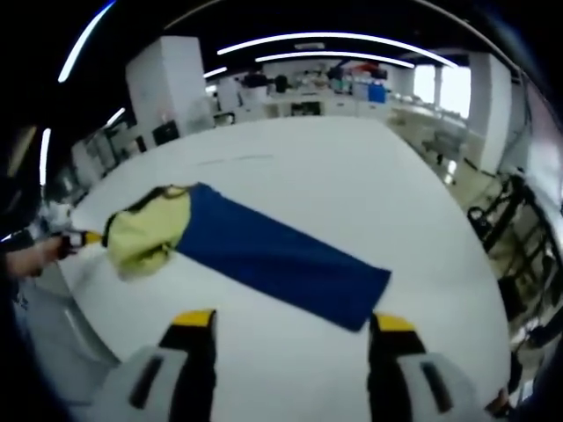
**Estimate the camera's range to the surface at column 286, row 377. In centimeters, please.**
Roughly 14 centimeters.

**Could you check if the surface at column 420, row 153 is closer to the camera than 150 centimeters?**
no

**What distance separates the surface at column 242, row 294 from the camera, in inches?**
Roughly 8 inches from the viewpoint.

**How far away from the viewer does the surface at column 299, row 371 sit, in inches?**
Approximately 5 inches.

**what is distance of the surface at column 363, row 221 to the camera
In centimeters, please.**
Around 28 centimeters.

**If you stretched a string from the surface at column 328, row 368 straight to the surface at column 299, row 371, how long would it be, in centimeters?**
Around 3 centimeters, point to point.

